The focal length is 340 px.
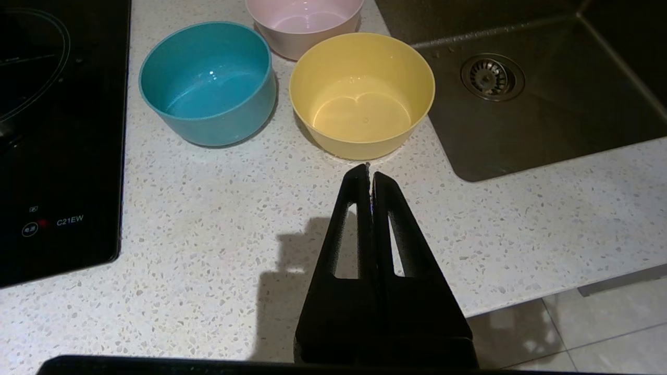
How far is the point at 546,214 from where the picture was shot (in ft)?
0.863

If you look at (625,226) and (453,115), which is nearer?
(625,226)

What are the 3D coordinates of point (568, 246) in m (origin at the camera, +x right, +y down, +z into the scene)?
(0.181, 0.043, 0.263)

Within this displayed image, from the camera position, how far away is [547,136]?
1.798ft

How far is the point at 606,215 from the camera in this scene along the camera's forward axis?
10.35 inches

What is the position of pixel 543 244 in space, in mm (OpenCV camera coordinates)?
(160, 40, 261)

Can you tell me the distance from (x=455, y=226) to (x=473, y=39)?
53.7 cm

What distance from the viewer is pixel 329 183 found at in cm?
28.8

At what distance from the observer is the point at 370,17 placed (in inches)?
14.61

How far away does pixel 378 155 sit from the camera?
0.932 ft

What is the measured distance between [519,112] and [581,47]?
0.213m

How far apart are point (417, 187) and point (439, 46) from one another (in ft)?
1.596

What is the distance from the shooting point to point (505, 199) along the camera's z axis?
0.878 ft

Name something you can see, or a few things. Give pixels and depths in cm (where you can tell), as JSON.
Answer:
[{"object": "blue bowl", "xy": [208, 83]}, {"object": "yellow bowl", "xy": [362, 94]}, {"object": "pink bowl", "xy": [305, 23], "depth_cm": 38.2}]

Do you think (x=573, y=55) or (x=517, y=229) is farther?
(x=573, y=55)

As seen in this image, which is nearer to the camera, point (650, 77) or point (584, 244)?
point (584, 244)

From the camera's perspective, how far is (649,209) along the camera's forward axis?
26.2 centimetres
